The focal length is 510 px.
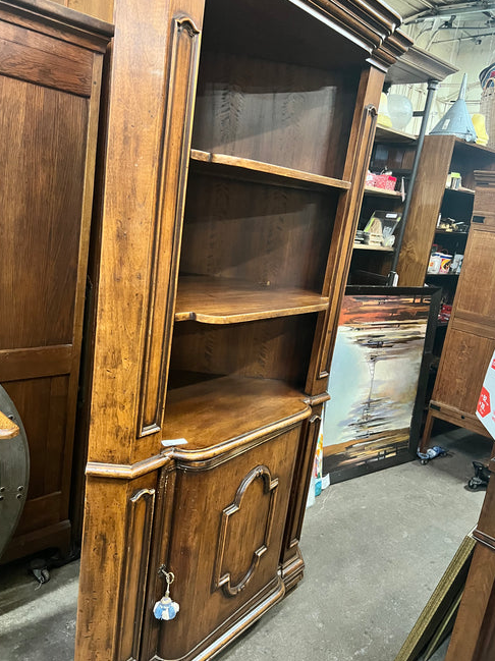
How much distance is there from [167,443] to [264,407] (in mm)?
423

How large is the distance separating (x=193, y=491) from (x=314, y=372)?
65cm

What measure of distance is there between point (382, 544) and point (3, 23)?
2.44 meters

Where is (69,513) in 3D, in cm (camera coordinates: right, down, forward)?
(-68, 70, 193)

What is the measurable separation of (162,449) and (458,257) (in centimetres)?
314

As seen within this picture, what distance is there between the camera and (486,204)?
2924 millimetres

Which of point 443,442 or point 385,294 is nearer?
point 385,294

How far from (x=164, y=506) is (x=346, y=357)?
1.65 metres

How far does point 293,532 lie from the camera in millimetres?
1922

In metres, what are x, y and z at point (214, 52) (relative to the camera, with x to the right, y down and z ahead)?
(-0.10, -0.84, 1.55)

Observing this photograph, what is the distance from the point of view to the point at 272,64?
1619 mm

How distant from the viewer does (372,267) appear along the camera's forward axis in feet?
11.6

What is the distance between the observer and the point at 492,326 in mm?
2941

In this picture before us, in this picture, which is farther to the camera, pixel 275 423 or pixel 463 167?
pixel 463 167

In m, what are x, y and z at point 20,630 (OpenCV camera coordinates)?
(-0.74, 0.98, 1.64)

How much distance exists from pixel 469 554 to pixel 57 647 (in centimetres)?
132

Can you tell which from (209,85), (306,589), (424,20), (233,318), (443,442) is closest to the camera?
(233,318)

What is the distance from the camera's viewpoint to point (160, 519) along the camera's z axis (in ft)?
4.38

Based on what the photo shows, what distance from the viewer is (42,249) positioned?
1.63 metres

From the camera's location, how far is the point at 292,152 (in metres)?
1.71

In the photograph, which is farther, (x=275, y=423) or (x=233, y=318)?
(x=275, y=423)

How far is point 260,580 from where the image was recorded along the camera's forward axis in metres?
1.74

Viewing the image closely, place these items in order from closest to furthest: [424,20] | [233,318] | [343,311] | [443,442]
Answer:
[233,318], [343,311], [443,442], [424,20]
